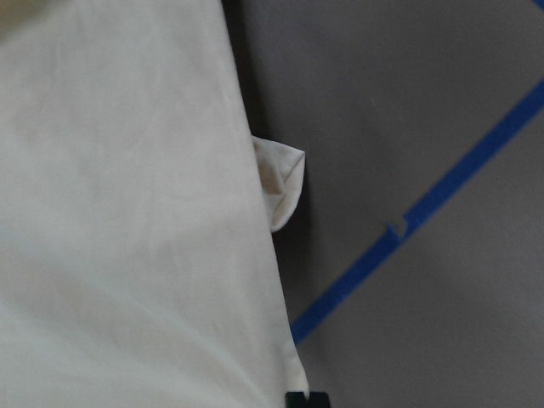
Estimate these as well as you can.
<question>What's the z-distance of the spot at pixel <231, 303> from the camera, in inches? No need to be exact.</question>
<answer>7 inches</answer>
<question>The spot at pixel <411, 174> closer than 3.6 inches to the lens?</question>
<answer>No</answer>
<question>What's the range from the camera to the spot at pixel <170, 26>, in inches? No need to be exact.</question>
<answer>8 inches</answer>
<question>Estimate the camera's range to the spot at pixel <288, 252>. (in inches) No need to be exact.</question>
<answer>8 inches</answer>
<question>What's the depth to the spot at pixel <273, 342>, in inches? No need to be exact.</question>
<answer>7 inches</answer>
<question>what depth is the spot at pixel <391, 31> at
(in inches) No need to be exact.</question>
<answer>8 inches</answer>
